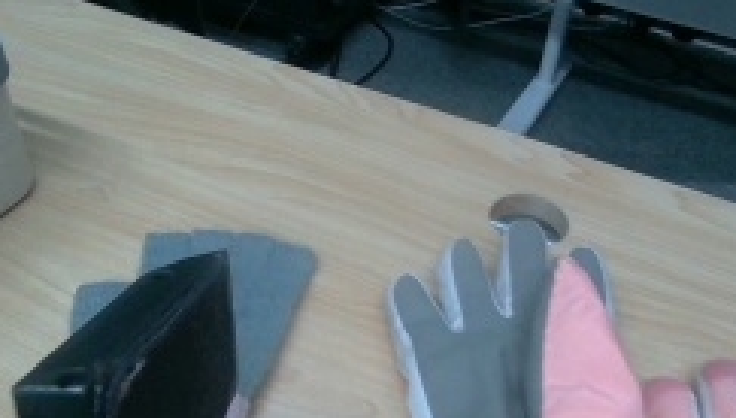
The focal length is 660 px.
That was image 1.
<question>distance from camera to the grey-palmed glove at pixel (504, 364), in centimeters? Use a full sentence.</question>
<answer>The grey-palmed glove at pixel (504, 364) has a depth from the camera of 27.4 cm.</answer>
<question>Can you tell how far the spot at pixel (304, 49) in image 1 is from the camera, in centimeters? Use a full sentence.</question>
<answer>The range from the camera to the spot at pixel (304, 49) in image 1 is 173.0 cm.</answer>
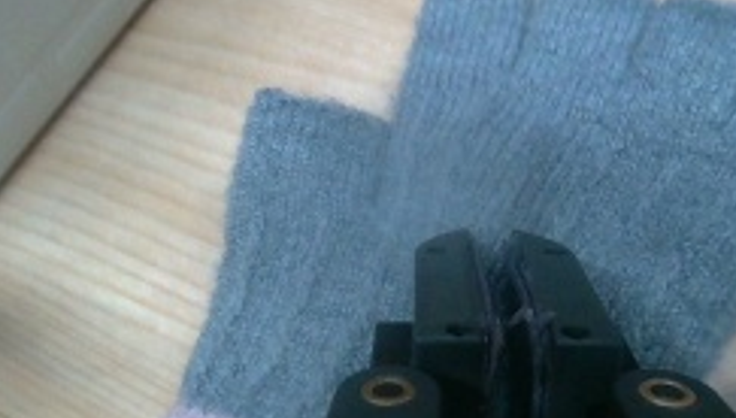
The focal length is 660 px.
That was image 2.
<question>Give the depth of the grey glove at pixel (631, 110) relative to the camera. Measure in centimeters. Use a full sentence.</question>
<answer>From the look of it, the grey glove at pixel (631, 110) is 10.9 cm from the camera.</answer>
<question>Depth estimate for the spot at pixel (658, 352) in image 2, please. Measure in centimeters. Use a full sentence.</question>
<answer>The distance between the lens and the spot at pixel (658, 352) in image 2 is 9.7 cm.</answer>
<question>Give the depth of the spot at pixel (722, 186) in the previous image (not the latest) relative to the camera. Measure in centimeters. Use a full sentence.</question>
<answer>The picture puts the spot at pixel (722, 186) in the previous image (not the latest) at a depth of 138.7 cm.</answer>
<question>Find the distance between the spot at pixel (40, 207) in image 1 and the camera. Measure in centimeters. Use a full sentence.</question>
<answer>The depth at the spot at pixel (40, 207) in image 1 is 39.7 cm.</answer>
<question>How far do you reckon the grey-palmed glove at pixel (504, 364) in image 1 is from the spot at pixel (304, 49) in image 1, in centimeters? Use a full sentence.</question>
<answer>As the crow flies, the grey-palmed glove at pixel (504, 364) in image 1 to the spot at pixel (304, 49) in image 1 is 154.5 cm.</answer>
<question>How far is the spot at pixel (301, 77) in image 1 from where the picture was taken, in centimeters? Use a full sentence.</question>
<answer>The spot at pixel (301, 77) in image 1 appears at a camera distance of 52.1 cm.</answer>
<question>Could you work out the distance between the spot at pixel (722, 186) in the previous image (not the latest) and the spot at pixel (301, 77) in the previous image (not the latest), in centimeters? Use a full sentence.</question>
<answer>The spot at pixel (301, 77) in the previous image (not the latest) lies at a distance from the spot at pixel (722, 186) in the previous image (not the latest) of about 119.9 cm.</answer>
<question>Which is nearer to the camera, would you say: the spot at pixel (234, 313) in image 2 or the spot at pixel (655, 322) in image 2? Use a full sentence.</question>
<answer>Of the spot at pixel (234, 313) in image 2 and the spot at pixel (655, 322) in image 2, the camera is closer to the spot at pixel (655, 322) in image 2.</answer>
